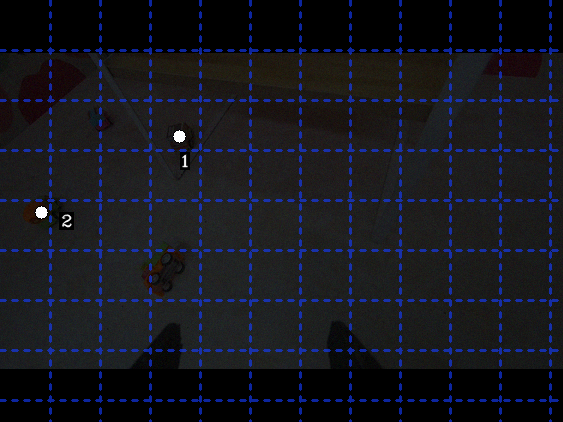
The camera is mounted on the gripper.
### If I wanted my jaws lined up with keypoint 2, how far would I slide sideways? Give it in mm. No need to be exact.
296 mm left.

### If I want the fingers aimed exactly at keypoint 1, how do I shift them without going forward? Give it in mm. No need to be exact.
107 mm left; 8 mm up.

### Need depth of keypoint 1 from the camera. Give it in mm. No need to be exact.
355 mm.

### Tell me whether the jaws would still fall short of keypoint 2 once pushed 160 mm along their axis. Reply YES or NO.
YES.

